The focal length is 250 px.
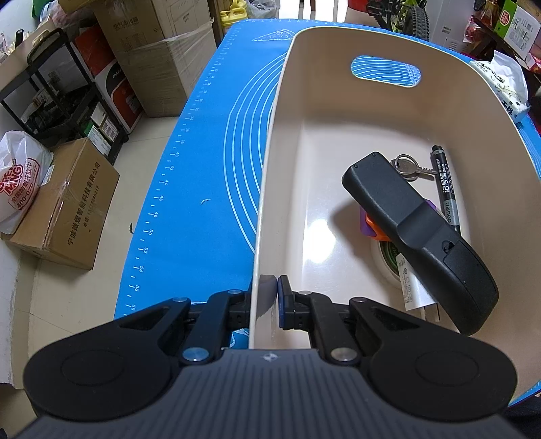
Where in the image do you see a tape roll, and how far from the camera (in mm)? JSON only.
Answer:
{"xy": [389, 257], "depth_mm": 190}

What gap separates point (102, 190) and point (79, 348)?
90.2 cm

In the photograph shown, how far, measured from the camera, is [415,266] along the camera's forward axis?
6.25 inches

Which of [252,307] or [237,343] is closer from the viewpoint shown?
[252,307]

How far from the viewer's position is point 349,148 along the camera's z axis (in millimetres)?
263

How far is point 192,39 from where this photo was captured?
74.8cm

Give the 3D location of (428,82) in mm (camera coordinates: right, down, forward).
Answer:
(176, -152, 207)

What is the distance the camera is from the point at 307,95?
0.247 metres

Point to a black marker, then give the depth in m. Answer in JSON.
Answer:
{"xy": [446, 189], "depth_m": 0.220}

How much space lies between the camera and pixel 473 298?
0.123m

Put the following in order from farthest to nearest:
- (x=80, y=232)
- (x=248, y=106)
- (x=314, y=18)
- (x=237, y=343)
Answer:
(x=314, y=18)
(x=80, y=232)
(x=248, y=106)
(x=237, y=343)

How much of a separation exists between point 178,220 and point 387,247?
19.8 centimetres

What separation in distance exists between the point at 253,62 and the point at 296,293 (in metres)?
0.376

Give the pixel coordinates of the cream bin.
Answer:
(271, 189)

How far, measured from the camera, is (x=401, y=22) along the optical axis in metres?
0.538

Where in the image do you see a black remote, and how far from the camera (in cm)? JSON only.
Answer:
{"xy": [416, 236], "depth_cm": 15.8}

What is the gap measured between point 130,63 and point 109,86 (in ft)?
0.414

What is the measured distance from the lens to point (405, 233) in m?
0.162

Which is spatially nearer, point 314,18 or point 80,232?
point 80,232

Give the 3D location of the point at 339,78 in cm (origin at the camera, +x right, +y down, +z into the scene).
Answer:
(7.5, -15.1, 23.3)

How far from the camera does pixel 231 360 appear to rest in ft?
0.185
